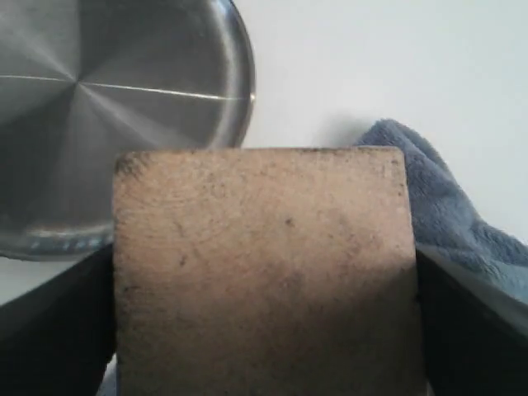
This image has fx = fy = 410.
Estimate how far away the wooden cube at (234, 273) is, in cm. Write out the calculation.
Real size ≈ 7.7 cm
Opposite edges: (115, 275), (415, 271)
Apparent size = √((415 − 115)² + (275 − 271)²) = 300 px
Depth = focal length × real size / apparent size = 410 × 7.7 / 300 = 10.5 cm
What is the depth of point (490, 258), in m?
0.226
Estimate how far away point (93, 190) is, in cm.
27.9
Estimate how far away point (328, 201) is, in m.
0.107
